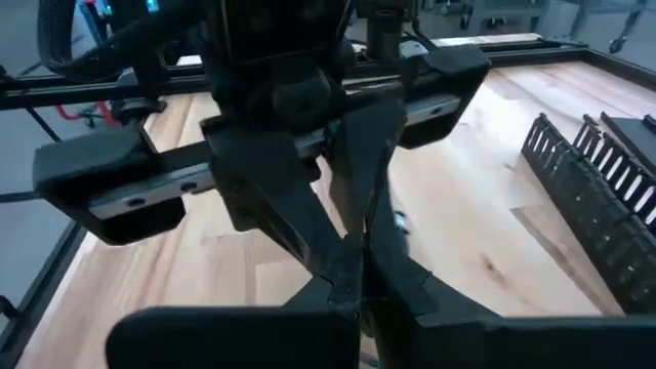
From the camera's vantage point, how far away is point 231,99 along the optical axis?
13.2 cm

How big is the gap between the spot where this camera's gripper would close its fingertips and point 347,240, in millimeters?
14

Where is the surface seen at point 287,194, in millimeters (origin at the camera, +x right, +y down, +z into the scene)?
(-15, 3, 123)

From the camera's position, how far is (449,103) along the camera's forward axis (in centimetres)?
16.2

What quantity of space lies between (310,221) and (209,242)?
177mm

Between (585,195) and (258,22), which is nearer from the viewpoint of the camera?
(258,22)

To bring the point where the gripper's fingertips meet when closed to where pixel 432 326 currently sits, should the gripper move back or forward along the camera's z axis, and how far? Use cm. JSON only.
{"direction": "back", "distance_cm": 5.6}

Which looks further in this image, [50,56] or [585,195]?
[585,195]

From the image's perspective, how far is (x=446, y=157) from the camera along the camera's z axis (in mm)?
359

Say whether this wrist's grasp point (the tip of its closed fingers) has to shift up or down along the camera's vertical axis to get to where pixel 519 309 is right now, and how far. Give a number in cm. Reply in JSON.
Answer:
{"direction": "down", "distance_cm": 6.4}

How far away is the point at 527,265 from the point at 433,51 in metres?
0.185

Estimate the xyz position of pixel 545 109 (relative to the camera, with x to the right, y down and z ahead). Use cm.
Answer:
(29.5, -10.4, 44.8)

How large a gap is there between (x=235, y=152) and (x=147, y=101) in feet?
1.422

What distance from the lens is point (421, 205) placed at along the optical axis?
301mm

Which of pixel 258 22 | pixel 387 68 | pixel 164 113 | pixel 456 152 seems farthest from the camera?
pixel 387 68

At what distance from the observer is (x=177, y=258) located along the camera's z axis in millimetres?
257

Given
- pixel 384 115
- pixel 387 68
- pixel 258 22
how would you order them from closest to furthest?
pixel 258 22 < pixel 384 115 < pixel 387 68

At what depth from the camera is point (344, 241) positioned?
0.095 meters

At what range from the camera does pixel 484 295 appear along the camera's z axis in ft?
0.746

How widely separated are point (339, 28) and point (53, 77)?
0.563 m

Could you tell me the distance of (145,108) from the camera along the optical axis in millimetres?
461

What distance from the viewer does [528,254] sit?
0.253 metres

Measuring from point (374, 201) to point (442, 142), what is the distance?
289mm

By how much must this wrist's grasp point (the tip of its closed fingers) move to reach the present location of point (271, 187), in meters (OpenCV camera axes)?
(-0.032, -0.018, 0.013)

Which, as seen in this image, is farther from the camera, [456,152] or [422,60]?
[456,152]

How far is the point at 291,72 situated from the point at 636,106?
0.547 m

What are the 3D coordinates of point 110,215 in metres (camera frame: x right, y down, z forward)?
(-0.084, 0.012, 0.127)
